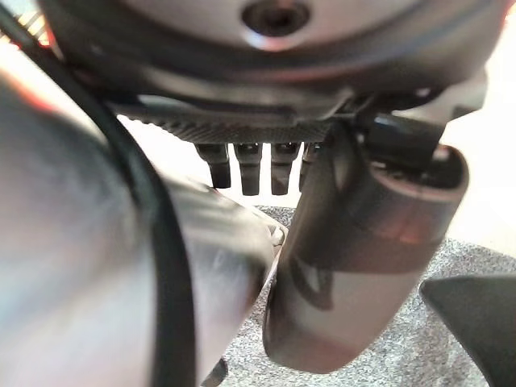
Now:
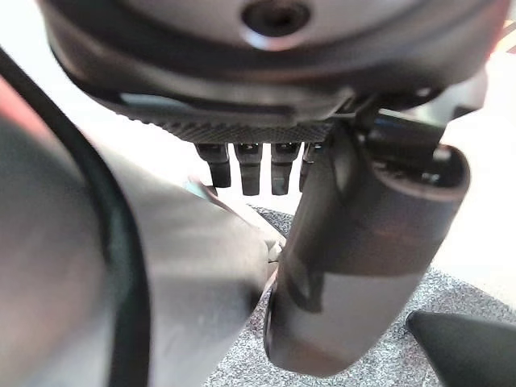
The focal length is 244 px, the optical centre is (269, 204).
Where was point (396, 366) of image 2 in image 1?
[417, 337]
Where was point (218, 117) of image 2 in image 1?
on the gripper
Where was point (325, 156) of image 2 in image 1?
on the gripper
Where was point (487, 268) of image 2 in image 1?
[490, 225]
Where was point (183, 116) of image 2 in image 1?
on the gripper
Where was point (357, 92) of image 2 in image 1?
on the gripper
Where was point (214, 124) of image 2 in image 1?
on the gripper
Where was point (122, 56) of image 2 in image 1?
on the gripper
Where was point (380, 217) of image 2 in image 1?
on the gripper
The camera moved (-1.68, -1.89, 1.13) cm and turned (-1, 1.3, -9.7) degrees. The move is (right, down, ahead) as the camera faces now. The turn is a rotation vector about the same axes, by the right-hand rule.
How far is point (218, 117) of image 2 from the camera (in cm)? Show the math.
Match in image 1: it moves with the camera, so can't triangulate
Estimated depth ~ 6.1 cm
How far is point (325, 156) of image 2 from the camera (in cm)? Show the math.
Match in image 1: it moves with the camera, so can't triangulate
Estimated depth ~ 7.2 cm
